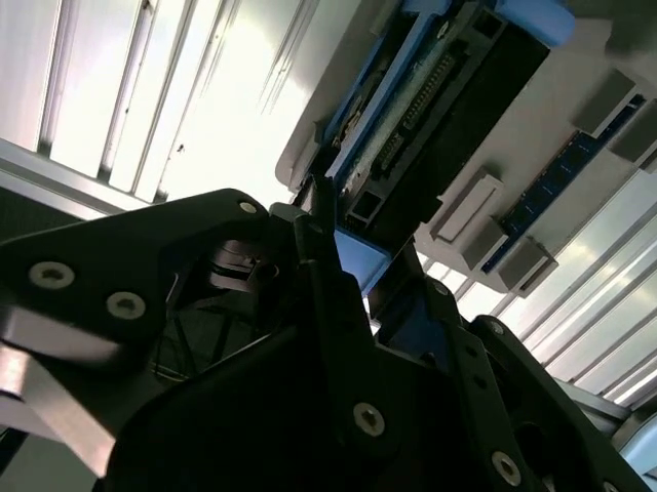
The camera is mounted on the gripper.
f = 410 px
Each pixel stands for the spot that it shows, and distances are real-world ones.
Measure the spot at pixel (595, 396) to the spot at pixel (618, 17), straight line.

The distance of the spot at pixel (595, 396) from the spot at pixel (618, 17) is about 39.2 cm.

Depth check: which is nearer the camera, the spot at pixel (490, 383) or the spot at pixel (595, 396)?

The nearer to the camera, of the spot at pixel (490, 383) and the spot at pixel (595, 396), is the spot at pixel (490, 383).

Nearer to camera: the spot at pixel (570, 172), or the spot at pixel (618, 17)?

Comparing the spot at pixel (570, 172) with the spot at pixel (618, 17), the nearer to the camera is the spot at pixel (618, 17).

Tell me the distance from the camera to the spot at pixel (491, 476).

By my estimate, the spot at pixel (491, 476) is 6.3 cm from the camera.

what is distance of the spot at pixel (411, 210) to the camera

The spot at pixel (411, 210) sits 11.9 cm from the camera.

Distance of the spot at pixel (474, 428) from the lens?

The distance between the lens and the spot at pixel (474, 428) is 7.1 cm.

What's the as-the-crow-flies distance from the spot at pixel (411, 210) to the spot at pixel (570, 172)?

The distance separating the spot at pixel (411, 210) and the spot at pixel (570, 172) is roughly 18.4 cm.

